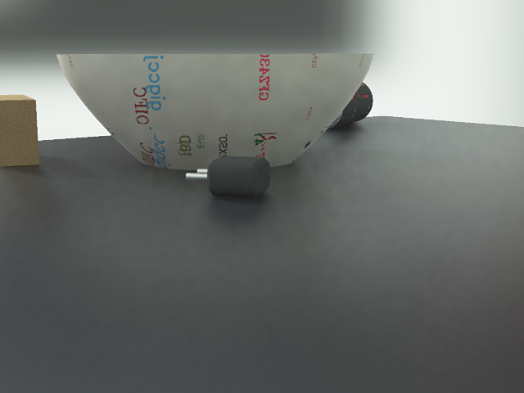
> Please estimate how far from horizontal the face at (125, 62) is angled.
74°
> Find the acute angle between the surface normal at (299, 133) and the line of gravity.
49°
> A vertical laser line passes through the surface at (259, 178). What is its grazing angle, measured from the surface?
0°
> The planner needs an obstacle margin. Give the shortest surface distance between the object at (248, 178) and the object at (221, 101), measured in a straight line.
4.8 centimeters
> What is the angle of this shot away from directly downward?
80°
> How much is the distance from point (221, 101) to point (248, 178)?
8.5 centimeters
